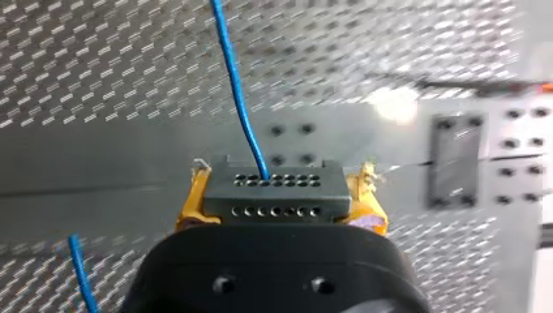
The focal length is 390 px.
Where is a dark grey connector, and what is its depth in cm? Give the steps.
Location: (274, 200)
Endpoints: (205, 190), (350, 196)
Size in the image = sqrt((350 - 205)^2 + (196 - 190)^2) = 145 px
Actual size ≈ 4.3 cm
Distance = focal length * actual size / size in the image = 390 * 4.3 / 145 = 11.6 cm
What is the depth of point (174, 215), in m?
0.403
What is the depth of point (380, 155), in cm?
40.2
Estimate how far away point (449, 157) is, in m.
0.403
